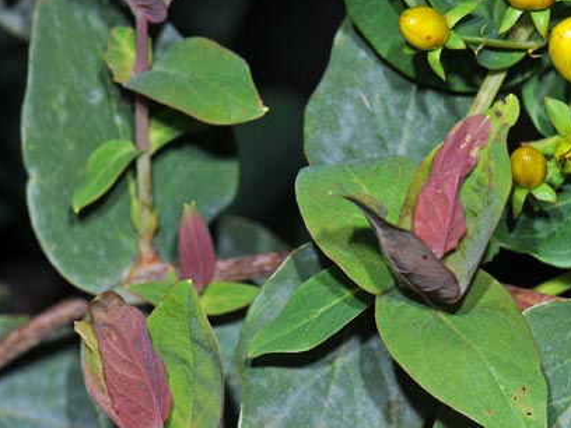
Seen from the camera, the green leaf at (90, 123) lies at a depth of 13 inches.
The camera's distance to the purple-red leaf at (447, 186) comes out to 11 inches.
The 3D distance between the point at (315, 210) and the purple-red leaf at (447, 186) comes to 1 inch.
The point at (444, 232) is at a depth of 11 inches.
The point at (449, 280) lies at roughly 11 inches from the camera.
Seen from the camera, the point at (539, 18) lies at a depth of 12 inches.
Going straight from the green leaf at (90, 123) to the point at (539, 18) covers 3 inches.
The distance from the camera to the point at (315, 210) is 11 inches.
